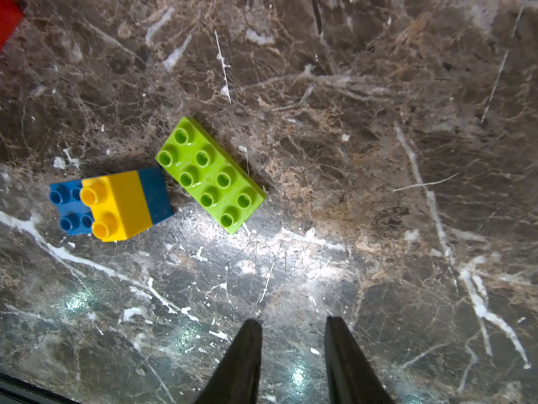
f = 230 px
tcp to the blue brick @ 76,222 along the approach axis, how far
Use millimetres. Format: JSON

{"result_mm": 57}

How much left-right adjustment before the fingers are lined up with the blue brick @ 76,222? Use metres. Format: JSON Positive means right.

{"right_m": -0.138}

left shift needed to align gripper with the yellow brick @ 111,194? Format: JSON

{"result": true}

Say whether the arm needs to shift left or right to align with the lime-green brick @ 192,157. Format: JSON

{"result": "left"}

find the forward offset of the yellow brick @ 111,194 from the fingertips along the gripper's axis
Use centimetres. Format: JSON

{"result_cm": 3.9}

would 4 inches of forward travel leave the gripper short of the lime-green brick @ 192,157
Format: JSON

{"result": false}

